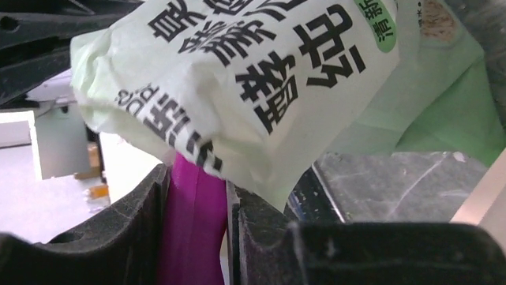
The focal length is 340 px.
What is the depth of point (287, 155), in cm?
12.8
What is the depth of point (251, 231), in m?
0.073
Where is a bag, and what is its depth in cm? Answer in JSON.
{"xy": [292, 54], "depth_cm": 12.6}
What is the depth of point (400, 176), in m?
0.273
